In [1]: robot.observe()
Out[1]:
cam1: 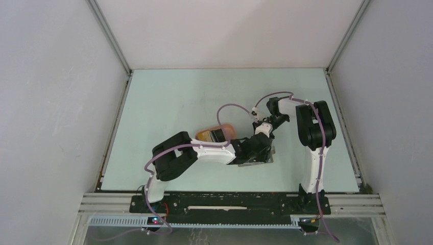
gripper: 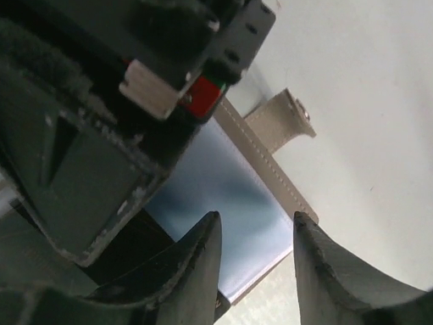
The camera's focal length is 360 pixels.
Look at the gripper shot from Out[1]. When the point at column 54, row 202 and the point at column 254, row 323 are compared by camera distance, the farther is the point at column 254, row 323.
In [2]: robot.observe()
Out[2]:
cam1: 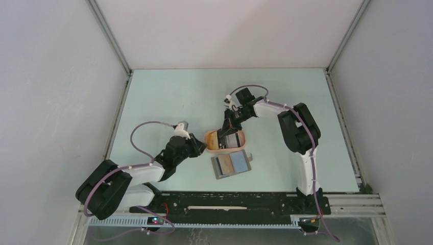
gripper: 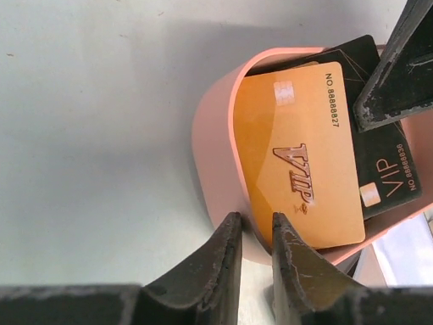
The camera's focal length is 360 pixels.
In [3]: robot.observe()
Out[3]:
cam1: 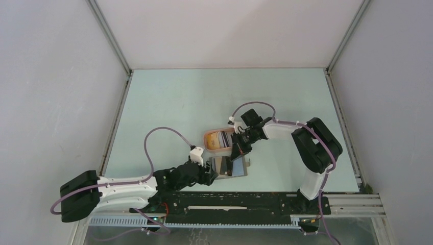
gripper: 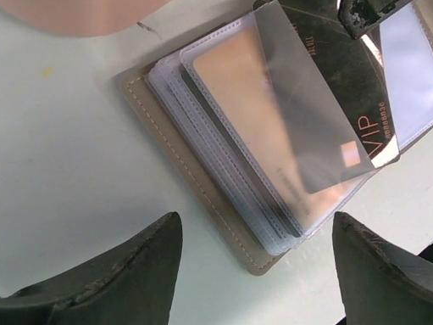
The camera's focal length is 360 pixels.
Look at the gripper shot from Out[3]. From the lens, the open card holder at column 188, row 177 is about 16.2 cm away.
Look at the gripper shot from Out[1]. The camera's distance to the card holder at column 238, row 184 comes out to 15.9 cm.
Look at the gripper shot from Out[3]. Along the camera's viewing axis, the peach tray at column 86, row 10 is 12.6 cm out.
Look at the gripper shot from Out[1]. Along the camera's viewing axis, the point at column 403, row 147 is 19.5 cm out.
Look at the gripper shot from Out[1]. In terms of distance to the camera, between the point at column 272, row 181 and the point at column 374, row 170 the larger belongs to the point at column 374, row 170.
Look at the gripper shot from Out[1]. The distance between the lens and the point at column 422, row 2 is 19.3 cm.
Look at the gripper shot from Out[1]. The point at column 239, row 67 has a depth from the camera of 7.1 cm.
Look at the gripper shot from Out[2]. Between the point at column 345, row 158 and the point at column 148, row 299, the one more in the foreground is the point at column 148, row 299.
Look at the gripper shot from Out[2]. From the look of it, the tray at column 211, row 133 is 15.3 cm from the camera.
